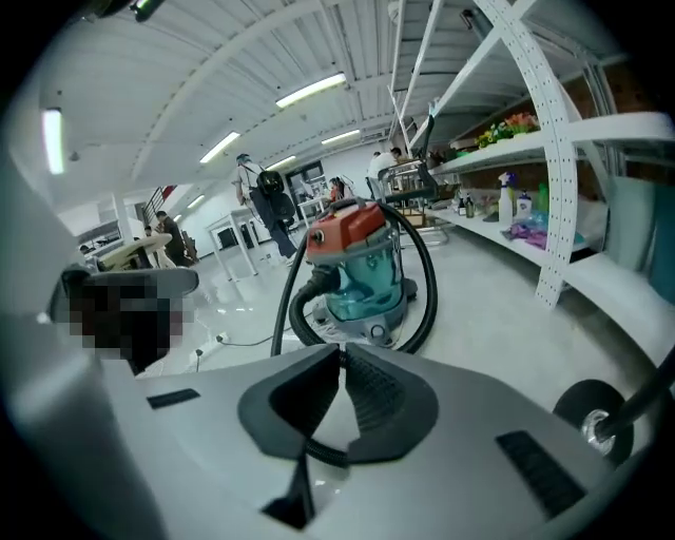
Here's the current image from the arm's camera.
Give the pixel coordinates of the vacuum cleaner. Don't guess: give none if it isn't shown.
(360, 263)
